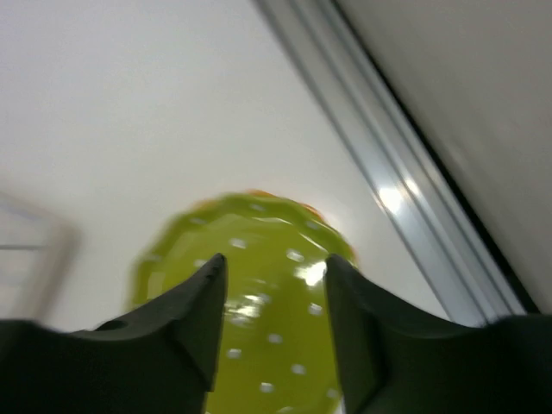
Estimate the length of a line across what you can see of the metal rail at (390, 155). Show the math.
Real size ≈ 6.6 cm
Edges: (362, 173), (419, 138)
Size in the image = √((419 - 362)² + (173 - 138)²) = 67 px
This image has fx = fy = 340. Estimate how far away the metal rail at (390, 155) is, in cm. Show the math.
Depth = focal length · real size / size in the image = 340 · 6.6 / 67 = 33.5 cm
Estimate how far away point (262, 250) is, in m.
0.282
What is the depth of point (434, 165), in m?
0.322
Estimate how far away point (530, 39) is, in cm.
20.8
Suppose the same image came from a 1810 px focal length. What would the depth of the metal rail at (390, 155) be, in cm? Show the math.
Depth = focal length · real size / size in the image = 1810 · 6.6 / 67 = 178.3 cm
